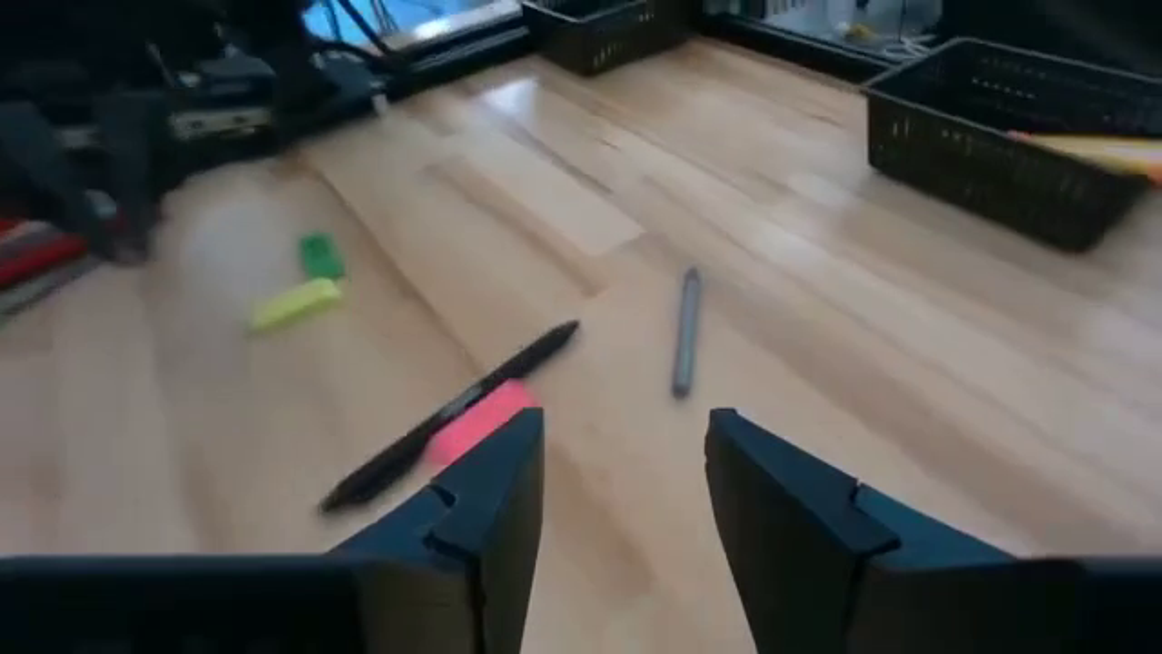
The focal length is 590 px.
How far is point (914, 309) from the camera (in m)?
0.294
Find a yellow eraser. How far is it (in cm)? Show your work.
Location: (313, 297)
Endpoints: (250, 322), (337, 286)
Span in pixels = √((337 - 250)² + (322 - 286)²) = 94 px
Physical span ≈ 5.0 cm
Depth = focal length · physical span / span in pixels = 590 · 5.0 / 94 = 31.4 cm
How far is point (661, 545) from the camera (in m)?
0.220
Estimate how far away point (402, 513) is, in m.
0.067
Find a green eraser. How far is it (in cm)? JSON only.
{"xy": [320, 257], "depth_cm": 36.4}
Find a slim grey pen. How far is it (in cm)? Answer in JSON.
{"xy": [692, 280], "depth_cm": 32.1}
